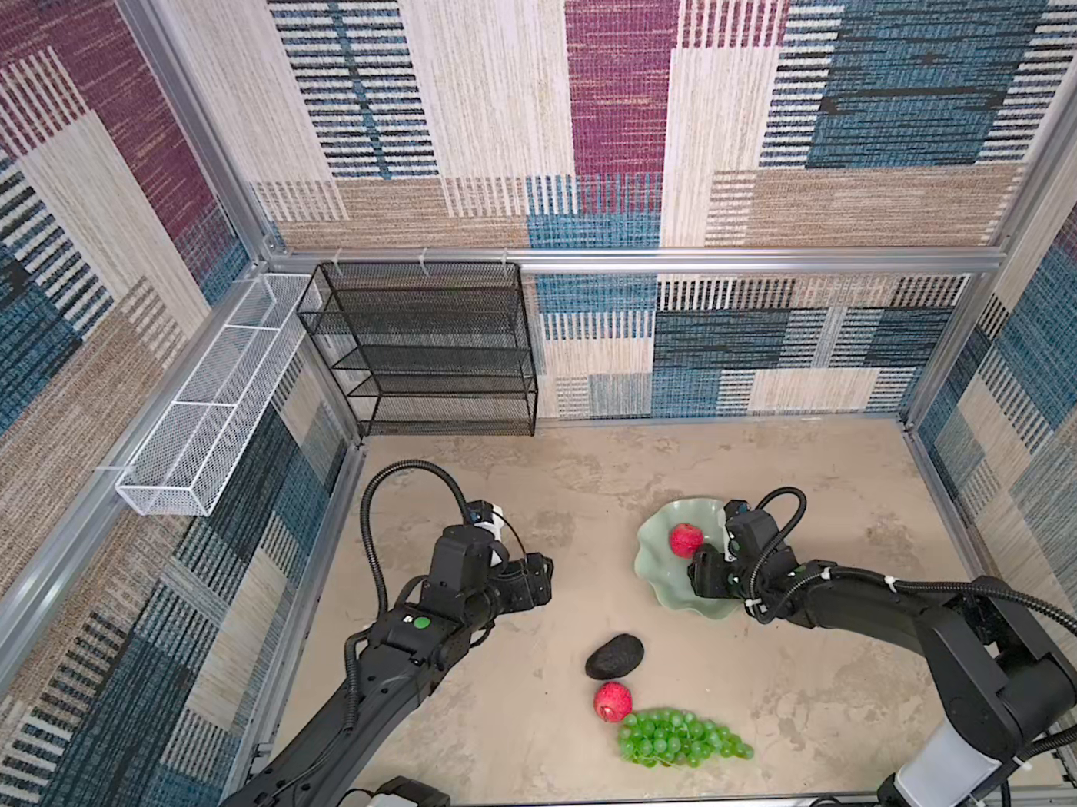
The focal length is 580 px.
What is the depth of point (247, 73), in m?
0.763
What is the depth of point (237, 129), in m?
0.818
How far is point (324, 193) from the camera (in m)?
0.885
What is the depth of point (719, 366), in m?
1.179
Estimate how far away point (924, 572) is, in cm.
100.7
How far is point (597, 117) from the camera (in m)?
0.810
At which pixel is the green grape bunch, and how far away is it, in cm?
(649, 737), 80.2 cm
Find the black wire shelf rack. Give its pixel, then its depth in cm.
(413, 349), 112.2 cm
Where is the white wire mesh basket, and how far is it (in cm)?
(186, 469), 71.2 cm
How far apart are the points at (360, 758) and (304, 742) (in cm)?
4.8
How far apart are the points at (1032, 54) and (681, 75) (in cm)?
46.1
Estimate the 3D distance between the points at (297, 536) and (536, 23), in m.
0.882
